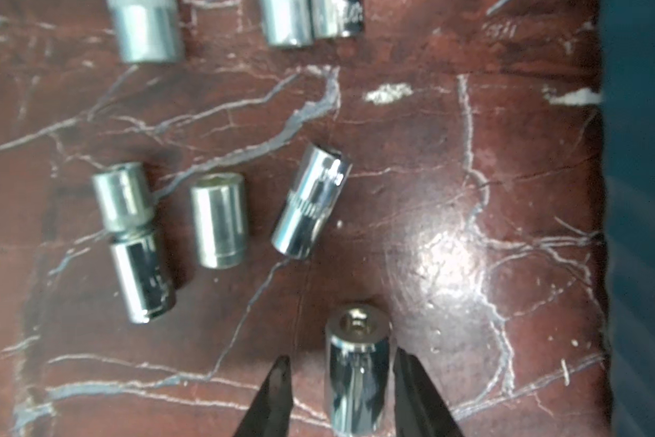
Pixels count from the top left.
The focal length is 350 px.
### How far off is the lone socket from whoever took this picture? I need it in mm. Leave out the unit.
87

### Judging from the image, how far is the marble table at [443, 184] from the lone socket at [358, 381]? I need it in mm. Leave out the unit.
51

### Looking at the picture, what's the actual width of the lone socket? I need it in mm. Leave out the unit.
16

